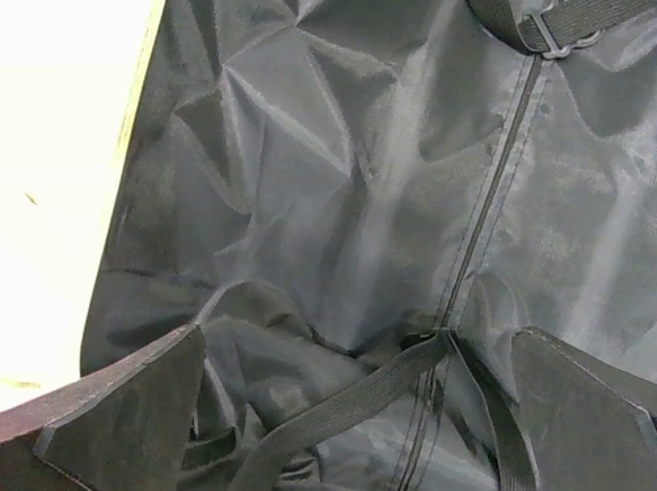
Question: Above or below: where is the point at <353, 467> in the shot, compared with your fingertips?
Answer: below

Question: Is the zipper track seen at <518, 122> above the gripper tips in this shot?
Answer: yes

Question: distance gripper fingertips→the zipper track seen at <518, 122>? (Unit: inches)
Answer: 8.5 inches

